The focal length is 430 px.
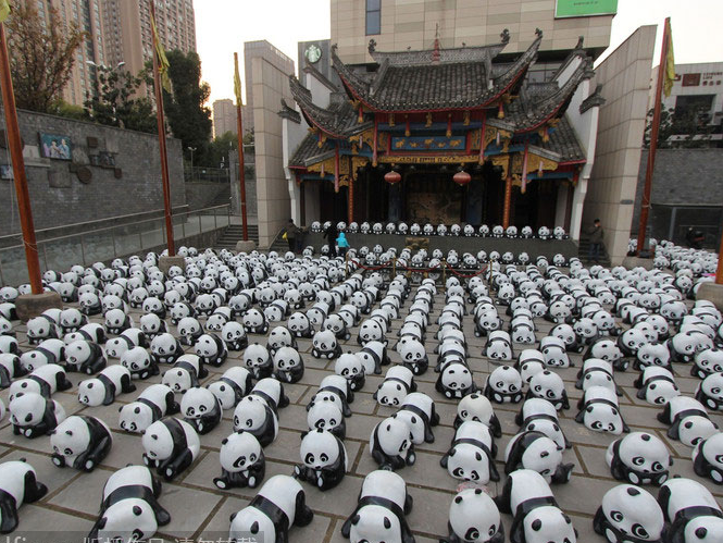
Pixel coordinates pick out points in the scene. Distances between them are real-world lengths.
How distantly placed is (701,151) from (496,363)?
78.1 feet

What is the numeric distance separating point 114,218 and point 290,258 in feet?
38.1

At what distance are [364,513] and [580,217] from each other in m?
16.2

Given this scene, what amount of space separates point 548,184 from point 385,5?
1434 cm

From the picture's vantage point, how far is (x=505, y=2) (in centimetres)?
2339

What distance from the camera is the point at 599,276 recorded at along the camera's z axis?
1290 cm

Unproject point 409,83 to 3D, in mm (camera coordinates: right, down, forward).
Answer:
(2028, -7995, 18411)

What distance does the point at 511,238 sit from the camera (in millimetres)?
16730

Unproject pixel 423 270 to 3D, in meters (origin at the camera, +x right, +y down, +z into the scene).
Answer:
(1.85, -0.03, 12.97)

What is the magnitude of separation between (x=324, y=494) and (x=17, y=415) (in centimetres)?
408

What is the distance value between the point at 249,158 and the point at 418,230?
22328 millimetres

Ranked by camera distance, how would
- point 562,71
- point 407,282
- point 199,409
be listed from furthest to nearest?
point 562,71 > point 407,282 > point 199,409

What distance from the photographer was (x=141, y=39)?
63.7m

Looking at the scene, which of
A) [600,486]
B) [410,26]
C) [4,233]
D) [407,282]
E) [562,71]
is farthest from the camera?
[410,26]

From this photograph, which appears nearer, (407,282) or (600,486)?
(600,486)

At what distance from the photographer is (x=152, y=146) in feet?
79.4

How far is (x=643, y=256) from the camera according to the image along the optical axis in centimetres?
1534

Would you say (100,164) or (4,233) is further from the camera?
(100,164)

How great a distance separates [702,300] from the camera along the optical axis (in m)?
9.91

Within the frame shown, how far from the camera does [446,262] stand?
45.7 ft

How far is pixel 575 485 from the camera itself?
4.75 metres

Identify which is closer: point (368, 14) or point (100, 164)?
point (100, 164)

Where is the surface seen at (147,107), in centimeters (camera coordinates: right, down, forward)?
(-1471, -1126, 2959)
